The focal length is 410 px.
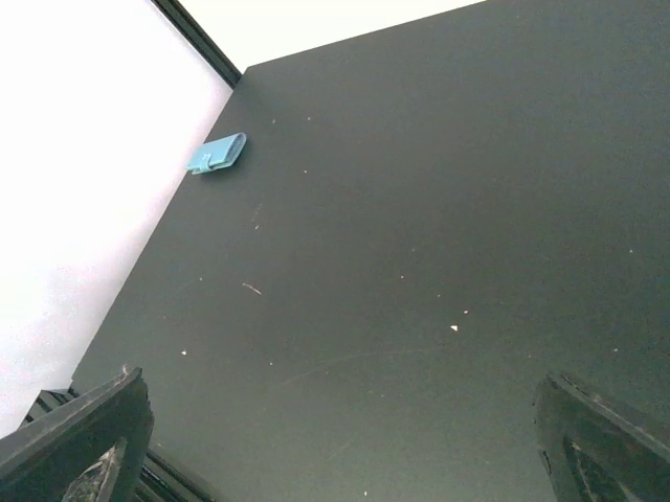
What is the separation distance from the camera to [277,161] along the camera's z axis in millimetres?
655

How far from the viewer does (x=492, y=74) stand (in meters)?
0.50

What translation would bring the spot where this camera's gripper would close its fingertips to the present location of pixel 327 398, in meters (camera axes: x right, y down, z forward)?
(-0.006, 0.113, 0.311)

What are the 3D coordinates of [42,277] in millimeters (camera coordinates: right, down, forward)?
(-489, 43, 688)

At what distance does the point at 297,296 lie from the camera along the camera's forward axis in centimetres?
49.3

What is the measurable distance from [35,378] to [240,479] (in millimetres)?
501

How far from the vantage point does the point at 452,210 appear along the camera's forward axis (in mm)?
435

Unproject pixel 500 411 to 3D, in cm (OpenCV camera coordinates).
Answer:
(13.4, 12.6, 32.1)

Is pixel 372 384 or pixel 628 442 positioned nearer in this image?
pixel 628 442

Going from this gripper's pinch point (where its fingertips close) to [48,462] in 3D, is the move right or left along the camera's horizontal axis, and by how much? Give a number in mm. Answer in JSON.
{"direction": "left", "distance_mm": 47}

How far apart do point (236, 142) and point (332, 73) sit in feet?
0.67

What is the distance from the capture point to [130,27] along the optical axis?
0.75m

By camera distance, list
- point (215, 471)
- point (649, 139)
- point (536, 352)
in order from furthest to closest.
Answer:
point (215, 471) → point (649, 139) → point (536, 352)

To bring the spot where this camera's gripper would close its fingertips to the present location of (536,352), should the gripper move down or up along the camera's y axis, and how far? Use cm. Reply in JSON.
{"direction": "down", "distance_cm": 4.8}

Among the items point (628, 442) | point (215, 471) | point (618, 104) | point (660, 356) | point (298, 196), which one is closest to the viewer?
point (628, 442)

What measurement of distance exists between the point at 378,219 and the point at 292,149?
0.24 meters

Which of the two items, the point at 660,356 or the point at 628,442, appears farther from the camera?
the point at 660,356

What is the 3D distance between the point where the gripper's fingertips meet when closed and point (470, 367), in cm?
28.7

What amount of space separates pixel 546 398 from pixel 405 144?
1.518 ft

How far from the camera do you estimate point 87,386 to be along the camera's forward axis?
63.9 cm

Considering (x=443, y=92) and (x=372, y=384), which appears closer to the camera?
(x=372, y=384)

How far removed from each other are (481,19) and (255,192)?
405mm

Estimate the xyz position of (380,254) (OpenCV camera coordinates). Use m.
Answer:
(0.055, 0.003, 0.458)

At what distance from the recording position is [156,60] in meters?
0.80

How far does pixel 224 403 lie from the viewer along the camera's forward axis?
0.47 meters

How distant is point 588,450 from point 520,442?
10.57 inches

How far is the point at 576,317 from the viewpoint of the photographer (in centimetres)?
32.4
